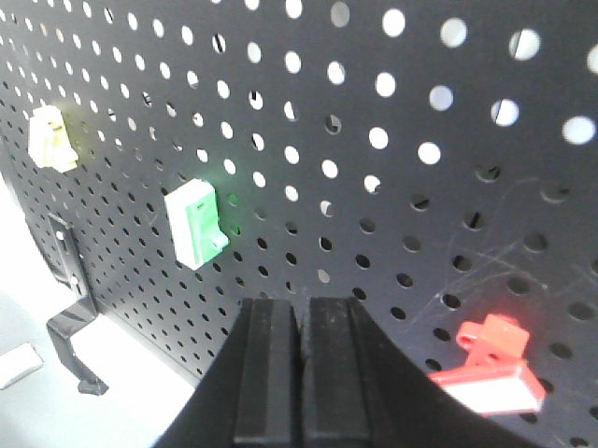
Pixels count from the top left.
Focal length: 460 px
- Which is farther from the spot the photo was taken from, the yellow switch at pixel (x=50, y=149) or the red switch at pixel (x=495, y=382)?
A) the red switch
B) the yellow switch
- B
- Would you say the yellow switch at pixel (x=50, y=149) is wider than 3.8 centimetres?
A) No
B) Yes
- A
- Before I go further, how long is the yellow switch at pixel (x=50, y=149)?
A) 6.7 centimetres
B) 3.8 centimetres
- B
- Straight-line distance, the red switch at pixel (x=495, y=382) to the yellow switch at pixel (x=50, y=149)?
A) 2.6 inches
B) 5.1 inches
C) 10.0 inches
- C
